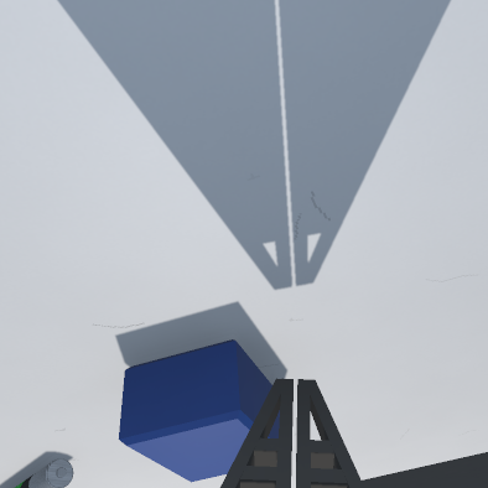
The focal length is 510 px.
Operator: What's the lateral misalignment of the block relative to the jaws, in inches? Round it.
Robot: 1 inch to the left.
Operator: The point at [378, 237] sits on which side of the fingers, left or right?
Robot: Right.
